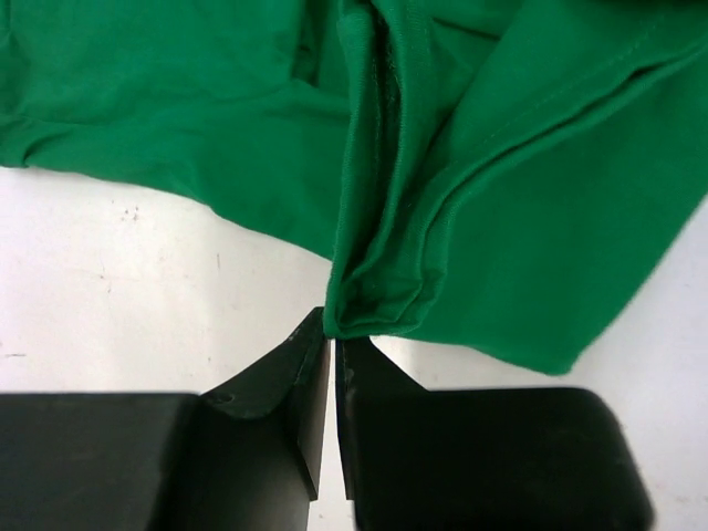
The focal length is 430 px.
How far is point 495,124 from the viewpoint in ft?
0.52

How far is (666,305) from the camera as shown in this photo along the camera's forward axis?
211mm

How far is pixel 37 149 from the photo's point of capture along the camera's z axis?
26.8cm

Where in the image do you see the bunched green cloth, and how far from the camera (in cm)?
(498, 221), 20.4 cm

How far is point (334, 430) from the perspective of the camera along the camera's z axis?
0.949 feet

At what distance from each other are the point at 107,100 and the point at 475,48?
199mm

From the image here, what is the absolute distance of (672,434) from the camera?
0.23 m

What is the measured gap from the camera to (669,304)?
0.21 metres

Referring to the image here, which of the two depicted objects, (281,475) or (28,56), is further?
(28,56)

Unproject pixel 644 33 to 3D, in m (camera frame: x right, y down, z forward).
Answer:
(0.106, -0.085, 0.152)

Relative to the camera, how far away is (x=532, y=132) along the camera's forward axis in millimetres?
154

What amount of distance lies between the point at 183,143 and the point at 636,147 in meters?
0.22

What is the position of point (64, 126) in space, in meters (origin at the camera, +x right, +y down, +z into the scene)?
(-0.168, -0.087, 0.255)

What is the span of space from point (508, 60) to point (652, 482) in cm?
24.2

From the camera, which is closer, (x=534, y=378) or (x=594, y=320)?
(x=594, y=320)

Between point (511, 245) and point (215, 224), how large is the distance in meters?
0.17

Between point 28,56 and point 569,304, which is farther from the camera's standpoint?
point 28,56

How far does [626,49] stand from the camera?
15.2cm
